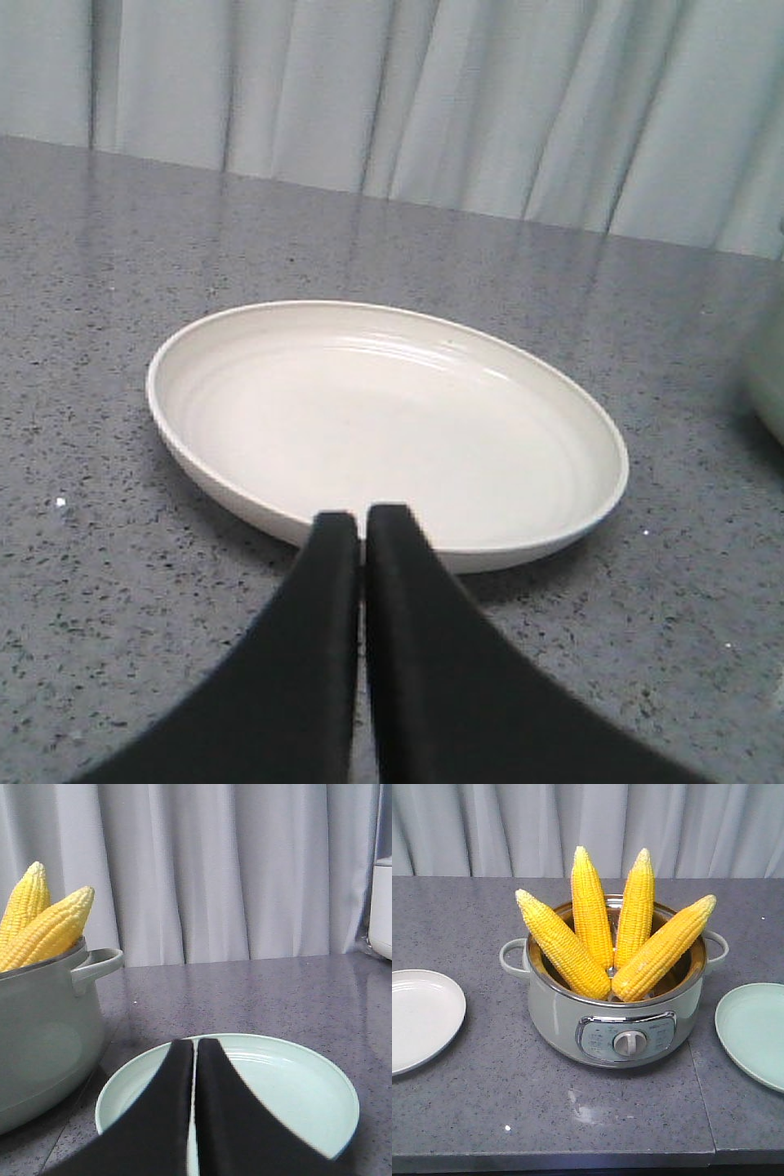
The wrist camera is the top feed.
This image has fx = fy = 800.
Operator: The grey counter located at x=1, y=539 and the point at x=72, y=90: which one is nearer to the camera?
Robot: the grey counter located at x=1, y=539
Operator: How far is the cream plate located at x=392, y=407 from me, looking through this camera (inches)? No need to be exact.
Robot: approximately 15 in
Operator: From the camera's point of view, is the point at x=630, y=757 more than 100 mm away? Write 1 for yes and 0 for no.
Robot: 0
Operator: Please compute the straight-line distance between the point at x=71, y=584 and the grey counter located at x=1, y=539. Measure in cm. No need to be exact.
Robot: approximately 3 cm
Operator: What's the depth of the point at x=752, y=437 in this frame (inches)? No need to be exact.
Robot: approximately 17 in
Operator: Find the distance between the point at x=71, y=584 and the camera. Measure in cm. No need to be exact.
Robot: approximately 25 cm
